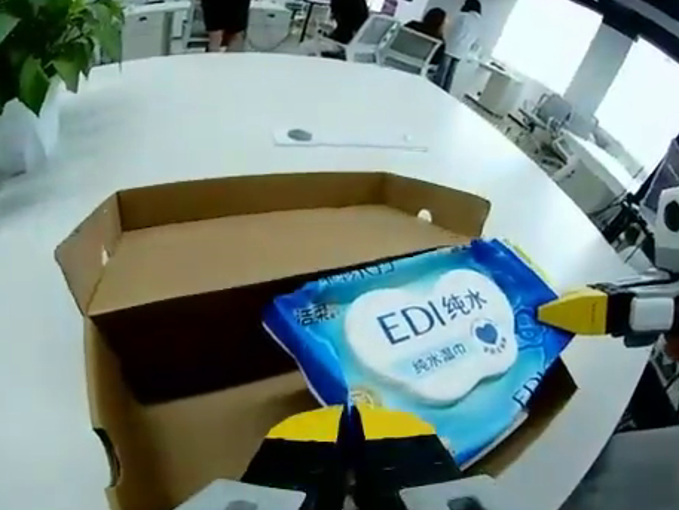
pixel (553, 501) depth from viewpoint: 17.8 cm.
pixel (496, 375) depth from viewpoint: 14.3 cm.
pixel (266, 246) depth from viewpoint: 22.7 cm.
